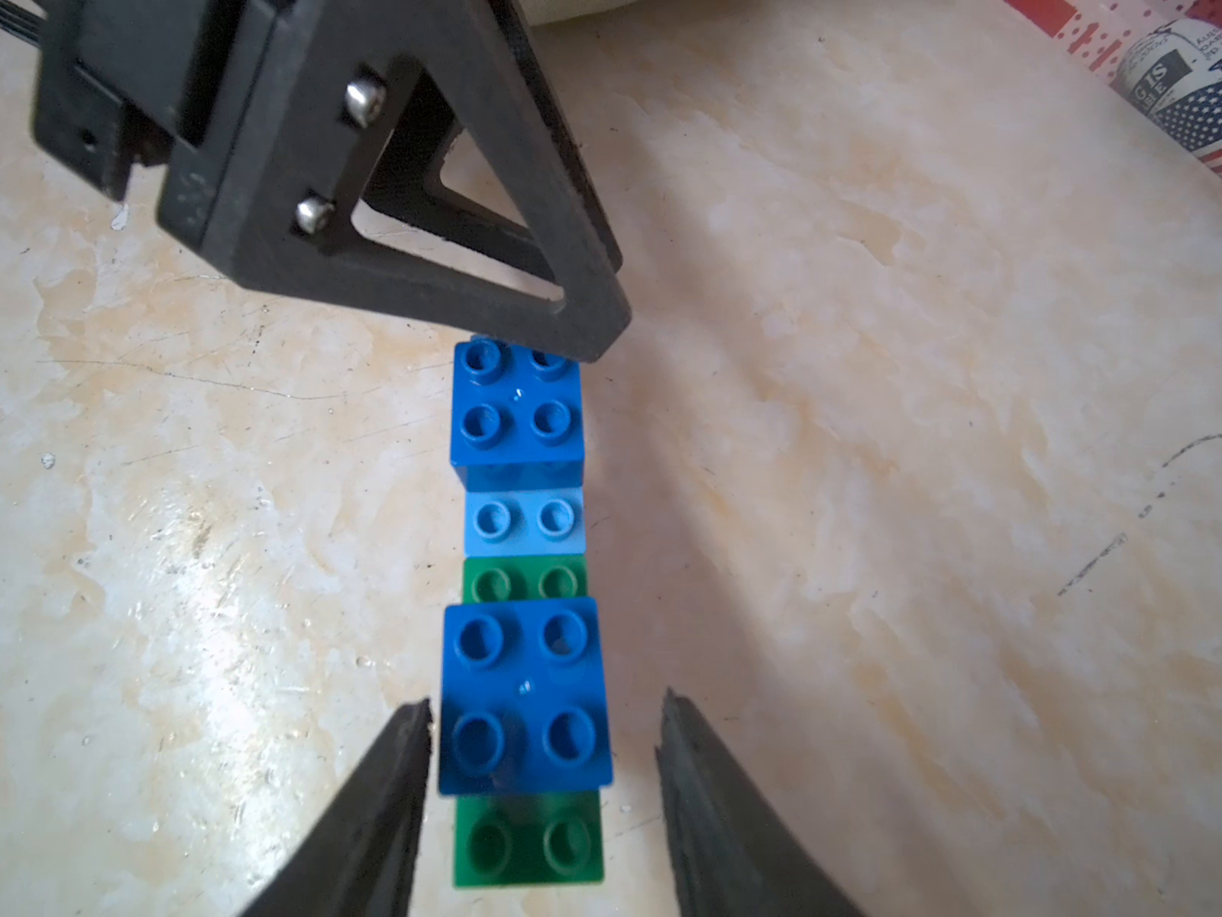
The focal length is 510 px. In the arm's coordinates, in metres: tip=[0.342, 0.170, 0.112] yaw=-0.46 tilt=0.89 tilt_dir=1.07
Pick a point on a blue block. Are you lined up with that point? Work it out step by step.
Blue block: at (525, 714)
Going straight down, the gripper lands at: (541, 743)
Error right in the image ~ -0.004 m
Error up in the image ~ 0.005 m
Image right, in the arm's axes = (cos(yaw), sin(yaw)) = (cos(-0.46), sin(-0.46)) = (0.896, -0.444)
Image up, in the arm's axes = (-sin(yaw), cos(yaw)) = (0.444, 0.896)
Move = error right * image right + error up * image up = -0.004 * (0.896, -0.444) + 0.005 * (0.444, 0.896) = (-0.001, 0.006) m
Target = tip + move = (0.342, 0.170) + (-0.001, 0.006) = (0.341, 0.176) m
Length of the move = sqrt((-0.001)**2 + 0.006**2) = 0.006 m
Lined up (within 0.02 m)? 0.006 < 0.02, so yes
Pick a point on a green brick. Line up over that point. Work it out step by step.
Green brick: at (525, 838)
Going straight down, the gripper lands at: (541, 743)
Error right in the image ~ -0.003 m
Error up in the image ~ -0.016 m
Image right, in the arm's axes = (cos(yaw), sin(yaw)) = (cos(-0.46), sin(-0.46)) = (0.896, -0.444)
Image up, in the arm's axes = (-sin(yaw), cos(yaw)) = (0.444, 0.896)
Move = error right * image right + error up * image up = -0.003 * (0.896, -0.444) + (-0.016) * (0.444, 0.896) = (-0.010, -0.013) m
Target = tip + move = (0.342, 0.170) + (-0.010, -0.013) = (0.332, 0.157) m
Length of the move = sqrt((-0.010)**2 + (-0.013)**2) = 0.016 m
Lined up already (within 0.02 m)? 0.016 < 0.02, so yes
